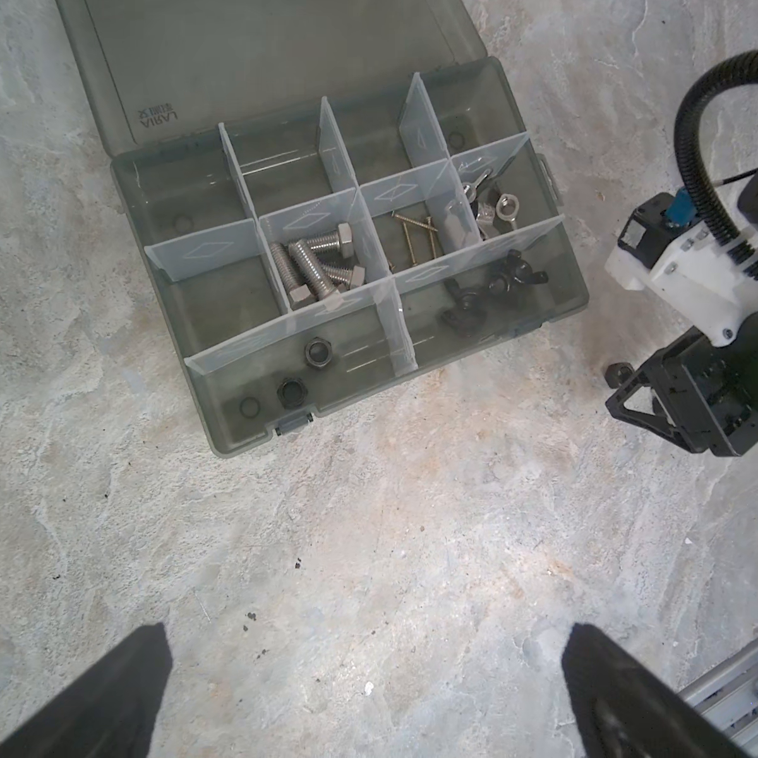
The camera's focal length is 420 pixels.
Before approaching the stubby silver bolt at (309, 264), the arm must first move 4 cm to the left and 3 cm up.
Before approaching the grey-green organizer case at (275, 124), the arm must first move 6 cm to the left and 12 cm up.
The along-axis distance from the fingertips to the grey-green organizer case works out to 30 cm.
